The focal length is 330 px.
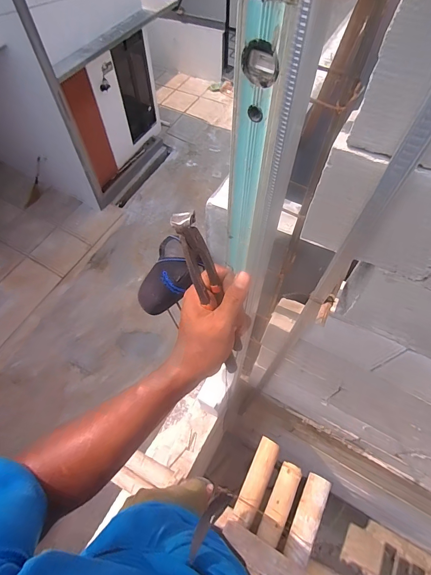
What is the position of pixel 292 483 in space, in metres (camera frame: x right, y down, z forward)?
(0.293, 0.749, 1.330)

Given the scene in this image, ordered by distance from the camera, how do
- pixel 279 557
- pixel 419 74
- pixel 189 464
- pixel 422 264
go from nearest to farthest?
pixel 419 74
pixel 422 264
pixel 279 557
pixel 189 464

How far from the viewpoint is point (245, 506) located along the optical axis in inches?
50.94

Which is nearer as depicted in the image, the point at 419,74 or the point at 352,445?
the point at 419,74

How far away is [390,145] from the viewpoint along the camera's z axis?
1.281 feet

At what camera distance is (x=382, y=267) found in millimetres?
563

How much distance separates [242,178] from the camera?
0.422 m

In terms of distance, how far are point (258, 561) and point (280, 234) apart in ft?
3.826

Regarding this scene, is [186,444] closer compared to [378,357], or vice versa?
[378,357]

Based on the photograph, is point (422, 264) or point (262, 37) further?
point (422, 264)

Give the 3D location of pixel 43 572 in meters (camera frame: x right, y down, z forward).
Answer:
(-0.122, 0.200, 0.243)

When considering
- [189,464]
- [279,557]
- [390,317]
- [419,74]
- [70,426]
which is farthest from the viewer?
[189,464]

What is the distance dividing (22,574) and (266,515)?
1.294m

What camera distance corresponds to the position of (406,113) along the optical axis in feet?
1.149

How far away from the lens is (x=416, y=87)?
0.324 meters

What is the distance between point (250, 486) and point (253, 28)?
1.455 m

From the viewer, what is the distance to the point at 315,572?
4.316 ft

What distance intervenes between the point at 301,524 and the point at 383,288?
1084 millimetres

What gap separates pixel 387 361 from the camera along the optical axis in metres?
0.812

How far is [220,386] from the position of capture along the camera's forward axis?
4.796 feet

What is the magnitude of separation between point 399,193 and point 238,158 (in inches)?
8.52

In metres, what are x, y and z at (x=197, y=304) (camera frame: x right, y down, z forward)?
(-0.021, 0.017, 0.364)

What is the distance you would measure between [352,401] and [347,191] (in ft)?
2.814
